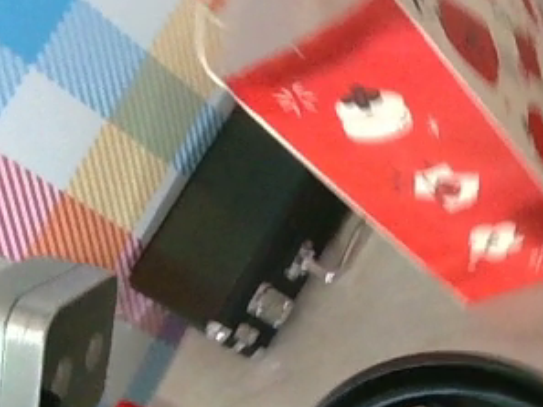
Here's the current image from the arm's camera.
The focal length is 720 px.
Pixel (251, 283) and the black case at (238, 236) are 2.2 in apart.
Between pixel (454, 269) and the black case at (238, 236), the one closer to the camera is pixel (454, 269).
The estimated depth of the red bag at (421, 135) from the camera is 15.8 in.
